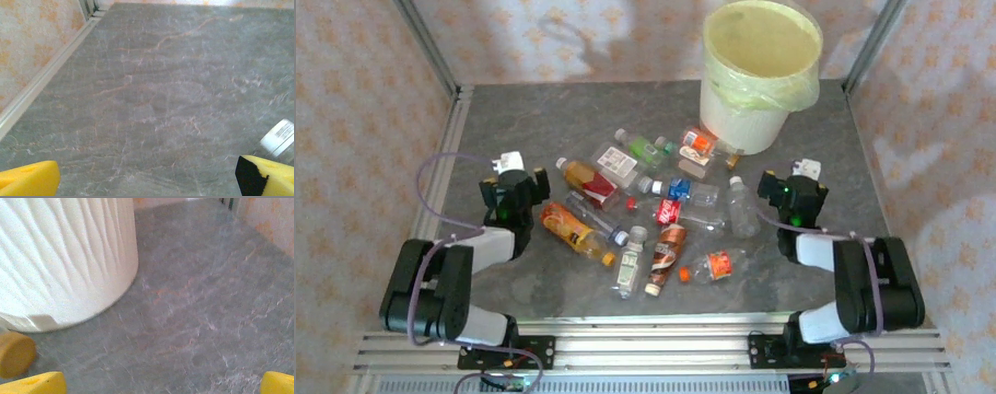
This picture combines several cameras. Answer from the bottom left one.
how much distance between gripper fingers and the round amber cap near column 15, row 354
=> Roughly 15.2 cm.
